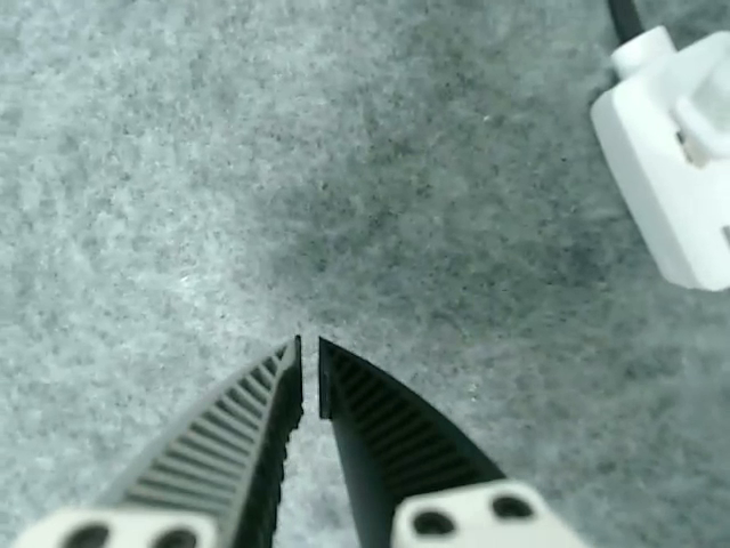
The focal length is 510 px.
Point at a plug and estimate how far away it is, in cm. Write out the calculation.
Pixel: (663, 122)
Opposite edges: (660, 27), (660, 270)
Span in the image = 270 − 27 = 243 px
True span ≈ 5.6 cm
Distance from the camera = focal length × true span ÷ span in the image = 510 × 5.6 ÷ 243 = 11.8 cm
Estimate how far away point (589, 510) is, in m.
0.135
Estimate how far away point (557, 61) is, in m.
0.123
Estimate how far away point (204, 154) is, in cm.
13.5
